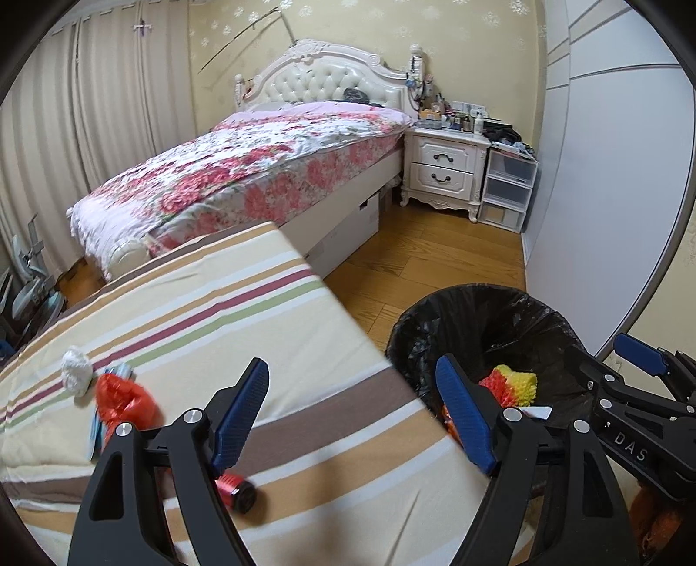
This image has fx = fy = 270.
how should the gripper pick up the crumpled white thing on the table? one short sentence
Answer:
Close gently around its middle and lift straight up, since it looks light and easily crushed.
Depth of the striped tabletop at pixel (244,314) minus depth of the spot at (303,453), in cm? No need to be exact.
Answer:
8 centimeters.
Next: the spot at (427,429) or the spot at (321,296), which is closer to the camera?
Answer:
The spot at (427,429).
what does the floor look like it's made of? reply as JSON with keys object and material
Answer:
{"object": "floor", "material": "wood or wood-look planks"}
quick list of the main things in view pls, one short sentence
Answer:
A striped table with some small items on it, a lined trash bin, a bed, a nightstand, clear drawers, curtains and two black-and-blue grippers.
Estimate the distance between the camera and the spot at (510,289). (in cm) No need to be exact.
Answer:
32 centimeters.
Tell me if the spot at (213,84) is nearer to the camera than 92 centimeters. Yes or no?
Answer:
No.
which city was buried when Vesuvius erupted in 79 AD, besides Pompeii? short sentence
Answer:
Herculaneum was also buried by that eruption.
